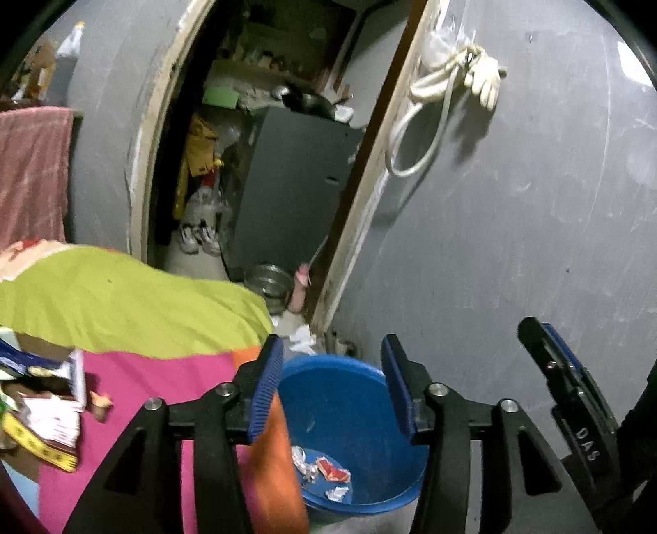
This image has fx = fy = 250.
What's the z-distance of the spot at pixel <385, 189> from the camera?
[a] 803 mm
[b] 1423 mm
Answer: [a]
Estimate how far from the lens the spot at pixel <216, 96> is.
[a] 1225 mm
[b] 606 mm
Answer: [a]
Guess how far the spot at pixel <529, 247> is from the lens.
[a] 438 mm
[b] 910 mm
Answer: [a]
